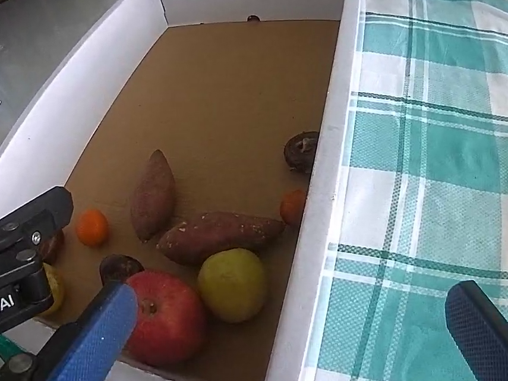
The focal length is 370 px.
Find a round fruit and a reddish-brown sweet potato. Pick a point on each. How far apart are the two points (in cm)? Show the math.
Round fruit: pixel (232, 282), depth ≈ 23.7 cm
Reddish-brown sweet potato: pixel (209, 234), depth ≈ 26.3 cm
Gap in the image plane ≈ 3.5 cm
Depth gap = 26.3 - 23.7 = 2.6 cm
Total distance = √(gap in the image plane² + depth gap²) = √(3.5² + 2.6²) = 4.4 cm
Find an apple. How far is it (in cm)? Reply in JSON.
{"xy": [172, 320], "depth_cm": 21.4}
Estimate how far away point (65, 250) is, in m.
0.306
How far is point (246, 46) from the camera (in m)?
0.452
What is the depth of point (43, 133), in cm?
31.5
